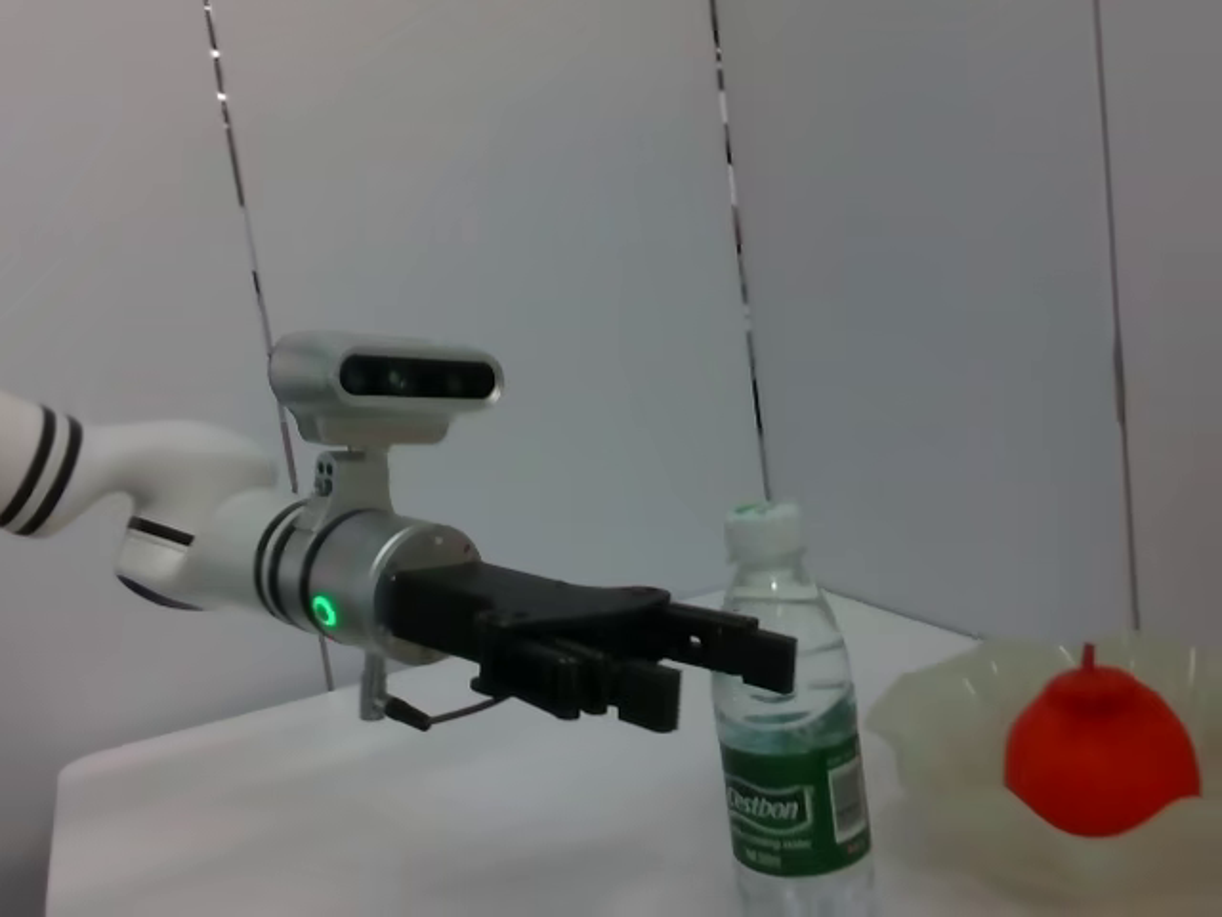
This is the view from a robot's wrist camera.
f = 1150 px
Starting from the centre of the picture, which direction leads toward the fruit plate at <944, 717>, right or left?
Right.

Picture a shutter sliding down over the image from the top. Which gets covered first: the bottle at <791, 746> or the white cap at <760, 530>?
The white cap.

